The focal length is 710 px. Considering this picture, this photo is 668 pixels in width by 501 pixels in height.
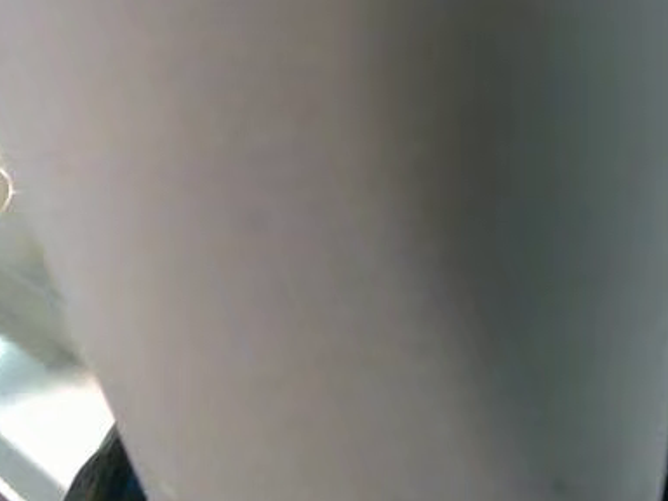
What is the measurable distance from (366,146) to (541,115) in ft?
0.037

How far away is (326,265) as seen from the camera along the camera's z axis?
46 mm

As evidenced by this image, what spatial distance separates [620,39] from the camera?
0.143 feet

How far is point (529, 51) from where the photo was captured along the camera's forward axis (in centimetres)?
4.2

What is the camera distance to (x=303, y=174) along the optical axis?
0.043 meters

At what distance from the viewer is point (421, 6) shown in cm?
3.9

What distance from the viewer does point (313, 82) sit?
4.1 centimetres

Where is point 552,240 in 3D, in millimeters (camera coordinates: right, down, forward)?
(15, -1, 47)

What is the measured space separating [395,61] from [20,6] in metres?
0.024

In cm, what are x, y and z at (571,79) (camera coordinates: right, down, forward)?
(1.5, -1.1, 4.3)

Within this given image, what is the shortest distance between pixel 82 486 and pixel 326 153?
0.042m

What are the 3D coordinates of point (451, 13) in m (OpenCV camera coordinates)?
(0.007, -0.014, 0.040)

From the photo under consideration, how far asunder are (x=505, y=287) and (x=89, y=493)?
1.64 inches

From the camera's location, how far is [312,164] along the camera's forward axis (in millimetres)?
43

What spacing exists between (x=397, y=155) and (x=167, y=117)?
0.047 feet

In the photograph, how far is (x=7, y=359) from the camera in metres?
0.209

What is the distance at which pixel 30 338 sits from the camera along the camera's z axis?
21.9 cm
